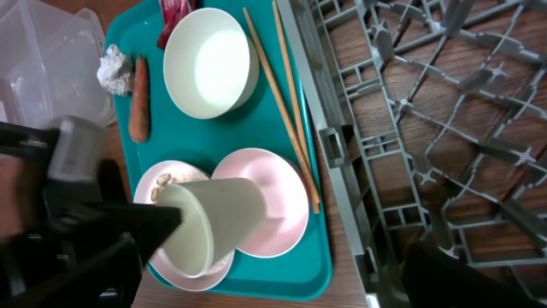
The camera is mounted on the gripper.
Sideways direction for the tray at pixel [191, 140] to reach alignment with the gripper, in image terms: right.
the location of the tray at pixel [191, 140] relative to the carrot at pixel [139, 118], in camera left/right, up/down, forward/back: 7.8 centimeters to the right, 3.2 centimeters down and 1.2 centimeters back
